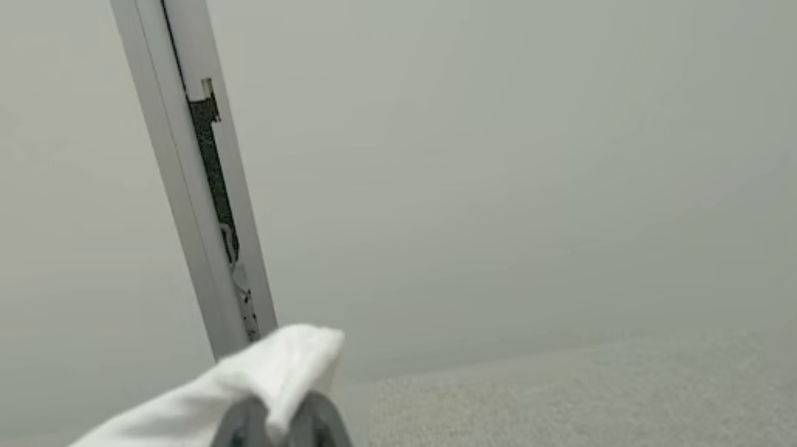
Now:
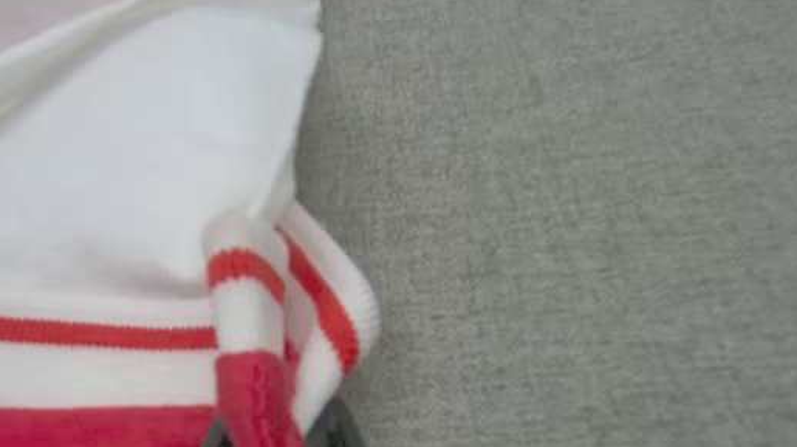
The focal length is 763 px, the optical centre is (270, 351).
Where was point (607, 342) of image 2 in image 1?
out of view
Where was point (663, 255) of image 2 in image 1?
out of view
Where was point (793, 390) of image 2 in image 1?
out of view
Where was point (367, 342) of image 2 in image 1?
out of view
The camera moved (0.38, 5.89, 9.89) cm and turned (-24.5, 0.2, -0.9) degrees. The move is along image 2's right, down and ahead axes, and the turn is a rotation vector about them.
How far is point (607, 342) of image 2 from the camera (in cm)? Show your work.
Match in image 1: out of view, so can't triangulate
Depth by eye ≈ 10.8 cm
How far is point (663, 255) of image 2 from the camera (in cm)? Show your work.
Match in image 1: out of view, so can't triangulate
Depth by eye ≈ 11.5 cm
